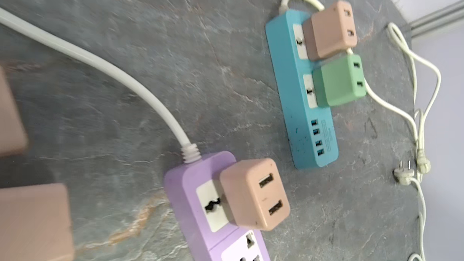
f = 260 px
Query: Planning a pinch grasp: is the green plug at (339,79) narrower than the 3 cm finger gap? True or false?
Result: false
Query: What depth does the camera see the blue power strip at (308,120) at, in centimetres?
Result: about 27.3 cm
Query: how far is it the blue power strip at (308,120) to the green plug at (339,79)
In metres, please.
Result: about 0.048 m
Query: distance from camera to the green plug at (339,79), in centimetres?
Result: about 26.0 cm
